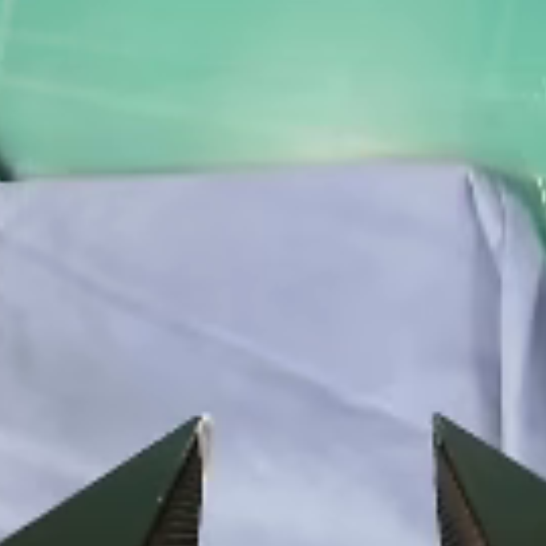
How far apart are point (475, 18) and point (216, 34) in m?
0.096

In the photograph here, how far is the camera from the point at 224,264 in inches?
13.51

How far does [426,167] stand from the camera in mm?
320

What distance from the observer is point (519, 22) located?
0.311 m

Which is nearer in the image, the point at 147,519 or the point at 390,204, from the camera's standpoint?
the point at 147,519

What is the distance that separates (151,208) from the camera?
35.5cm

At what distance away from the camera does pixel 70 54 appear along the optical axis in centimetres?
37.3

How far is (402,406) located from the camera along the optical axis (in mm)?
321

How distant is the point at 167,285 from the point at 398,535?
0.125m

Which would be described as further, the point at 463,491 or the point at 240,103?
the point at 240,103

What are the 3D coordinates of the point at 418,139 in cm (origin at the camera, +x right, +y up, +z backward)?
(5.0, 4.6, -32.1)

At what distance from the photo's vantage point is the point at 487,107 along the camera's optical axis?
12.33 inches

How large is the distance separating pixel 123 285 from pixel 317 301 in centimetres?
7.9

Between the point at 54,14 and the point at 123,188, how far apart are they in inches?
3.12

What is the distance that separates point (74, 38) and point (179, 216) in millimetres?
87

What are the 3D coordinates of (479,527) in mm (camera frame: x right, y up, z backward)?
(31, -38, -139)

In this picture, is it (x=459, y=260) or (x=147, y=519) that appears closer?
(x=147, y=519)

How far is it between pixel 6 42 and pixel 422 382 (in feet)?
0.718

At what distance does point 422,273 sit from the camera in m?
0.318

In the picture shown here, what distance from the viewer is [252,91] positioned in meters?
0.344

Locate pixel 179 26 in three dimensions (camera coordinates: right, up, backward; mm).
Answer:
(-35, 94, -356)
